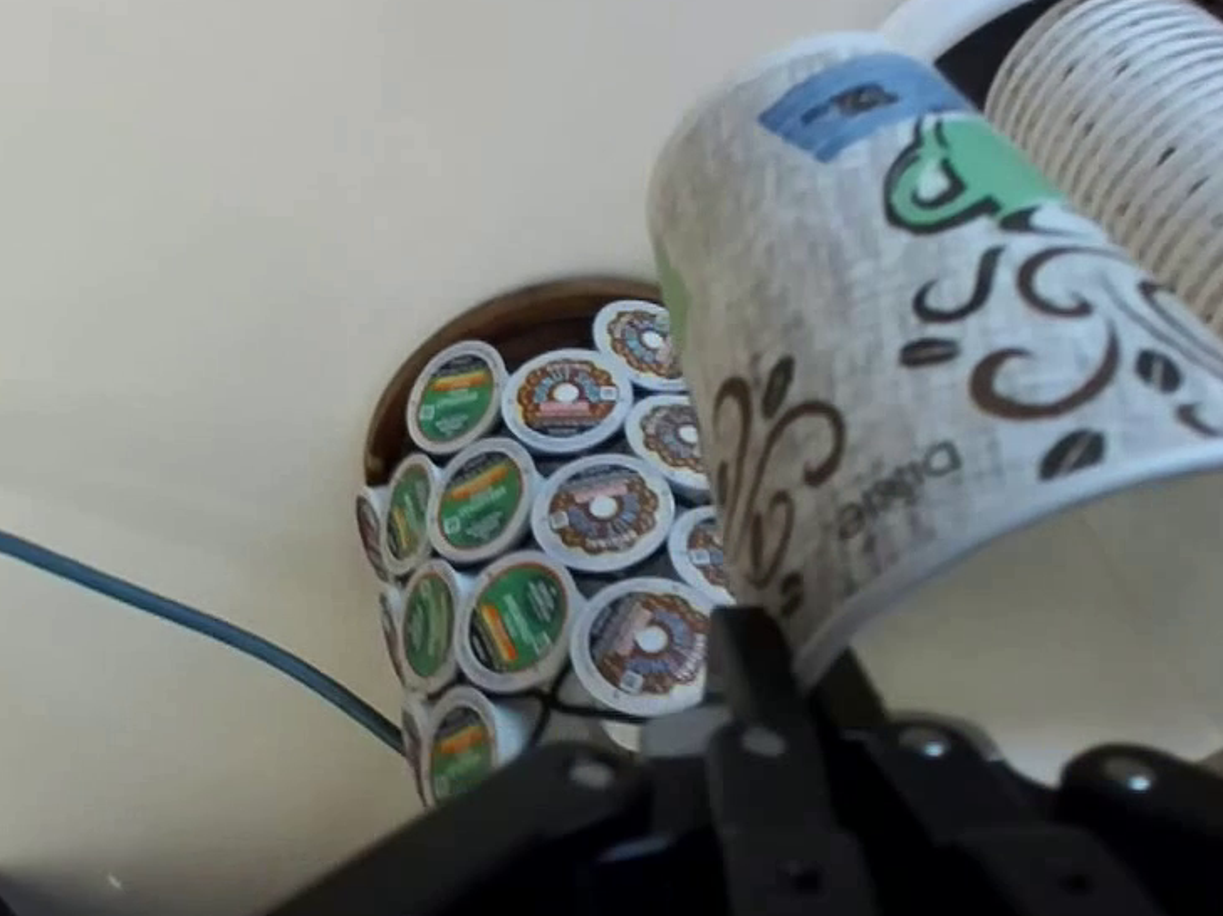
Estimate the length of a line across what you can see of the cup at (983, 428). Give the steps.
Physical span ≈ 6.4 cm
Edges: (794, 648), (1130, 260)
Span in the image = √((1130 − 794)² + (648 − 260)²) = 513 px
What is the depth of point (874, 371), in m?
0.151
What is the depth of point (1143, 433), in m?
0.132
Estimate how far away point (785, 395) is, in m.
0.161
